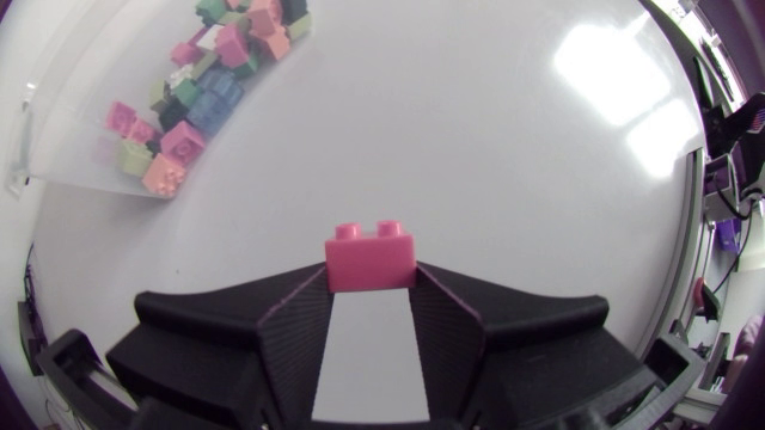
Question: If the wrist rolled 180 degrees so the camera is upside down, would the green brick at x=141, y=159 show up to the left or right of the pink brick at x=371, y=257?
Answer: Right

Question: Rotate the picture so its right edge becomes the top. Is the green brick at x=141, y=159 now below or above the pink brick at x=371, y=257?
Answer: Below

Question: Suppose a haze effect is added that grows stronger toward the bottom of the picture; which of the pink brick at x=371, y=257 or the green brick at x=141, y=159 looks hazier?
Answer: The pink brick

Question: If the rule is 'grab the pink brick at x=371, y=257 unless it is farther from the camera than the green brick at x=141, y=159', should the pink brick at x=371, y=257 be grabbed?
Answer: Yes

